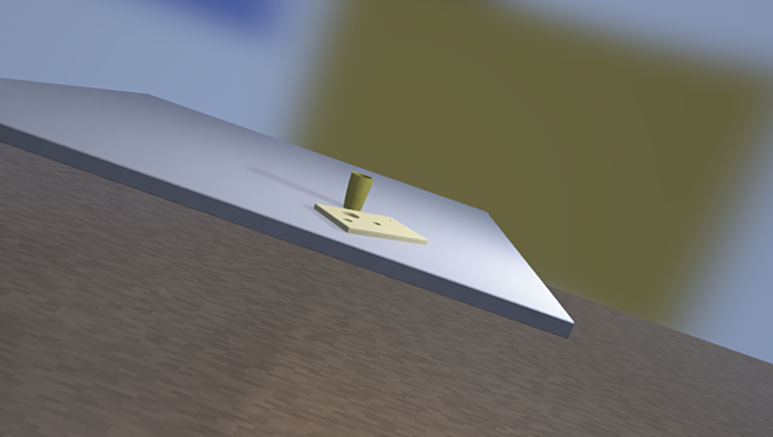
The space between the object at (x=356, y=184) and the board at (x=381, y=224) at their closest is 1.2 inches.
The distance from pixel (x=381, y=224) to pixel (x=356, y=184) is 4.6 inches.
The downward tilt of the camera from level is 11°.
